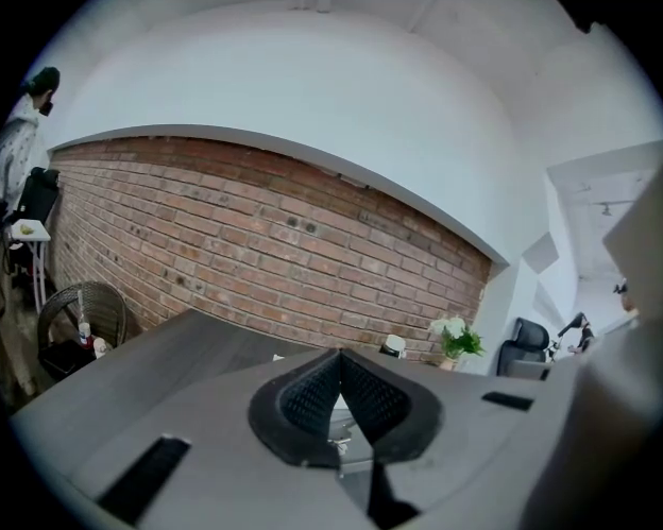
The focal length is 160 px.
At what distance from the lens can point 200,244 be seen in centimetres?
52.1

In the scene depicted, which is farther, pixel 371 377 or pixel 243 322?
pixel 243 322

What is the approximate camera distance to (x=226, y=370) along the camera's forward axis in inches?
12.90

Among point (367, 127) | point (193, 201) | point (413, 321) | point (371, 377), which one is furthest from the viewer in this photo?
point (413, 321)

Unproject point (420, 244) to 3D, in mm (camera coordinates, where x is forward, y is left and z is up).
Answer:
(649, -391, 90)

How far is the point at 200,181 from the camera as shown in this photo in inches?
19.81

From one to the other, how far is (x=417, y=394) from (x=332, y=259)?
1.828 ft

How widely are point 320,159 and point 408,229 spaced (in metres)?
0.447

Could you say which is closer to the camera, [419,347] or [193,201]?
[193,201]

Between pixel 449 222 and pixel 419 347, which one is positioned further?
pixel 419 347

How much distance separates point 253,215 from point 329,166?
32.6cm

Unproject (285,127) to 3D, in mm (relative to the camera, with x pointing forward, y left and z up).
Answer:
(414, 151, 439)

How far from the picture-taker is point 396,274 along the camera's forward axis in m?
0.640

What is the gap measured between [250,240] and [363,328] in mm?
565

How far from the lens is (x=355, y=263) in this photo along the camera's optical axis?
612 millimetres

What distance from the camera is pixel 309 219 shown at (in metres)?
0.578

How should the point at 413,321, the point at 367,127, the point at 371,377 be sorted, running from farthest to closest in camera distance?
1. the point at 413,321
2. the point at 367,127
3. the point at 371,377

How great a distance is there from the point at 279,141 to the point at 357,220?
39.0 cm

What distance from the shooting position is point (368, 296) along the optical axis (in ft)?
2.057

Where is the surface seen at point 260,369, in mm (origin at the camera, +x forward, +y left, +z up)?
(72, 37, -55)

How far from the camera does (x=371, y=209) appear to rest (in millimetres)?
608

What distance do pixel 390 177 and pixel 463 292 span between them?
0.718m

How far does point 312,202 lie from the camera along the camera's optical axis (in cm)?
57.5
